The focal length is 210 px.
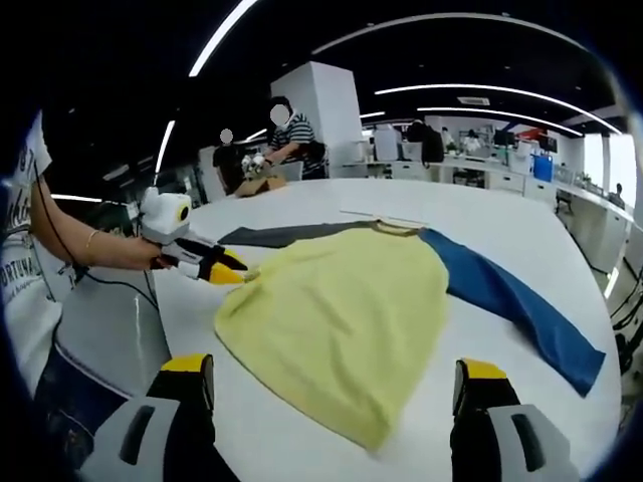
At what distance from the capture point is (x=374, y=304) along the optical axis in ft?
0.846

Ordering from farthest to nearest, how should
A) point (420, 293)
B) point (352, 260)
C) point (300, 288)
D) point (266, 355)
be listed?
point (352, 260)
point (300, 288)
point (420, 293)
point (266, 355)

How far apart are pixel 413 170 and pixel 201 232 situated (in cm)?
216.0

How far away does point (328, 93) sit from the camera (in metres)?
2.335

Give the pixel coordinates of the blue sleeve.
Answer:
(522,305)

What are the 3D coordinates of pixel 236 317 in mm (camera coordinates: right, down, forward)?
(-135, 84, 281)

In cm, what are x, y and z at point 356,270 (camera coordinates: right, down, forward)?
(4.2, 1.6, 33.8)

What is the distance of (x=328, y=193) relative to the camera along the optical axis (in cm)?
94.6

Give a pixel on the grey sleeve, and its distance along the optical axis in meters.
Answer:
(291,233), 0.547 meters

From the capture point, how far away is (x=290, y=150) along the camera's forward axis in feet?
4.798

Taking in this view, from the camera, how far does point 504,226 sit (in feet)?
1.358

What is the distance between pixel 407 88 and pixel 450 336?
5.433m

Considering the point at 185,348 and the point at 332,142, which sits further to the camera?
the point at 332,142

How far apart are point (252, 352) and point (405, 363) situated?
17.0cm

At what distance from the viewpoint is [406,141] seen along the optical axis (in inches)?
84.25

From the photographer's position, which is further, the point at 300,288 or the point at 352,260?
the point at 352,260

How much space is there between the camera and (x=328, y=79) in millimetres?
2251

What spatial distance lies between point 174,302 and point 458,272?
51.6 cm

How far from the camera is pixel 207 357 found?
0.286 feet
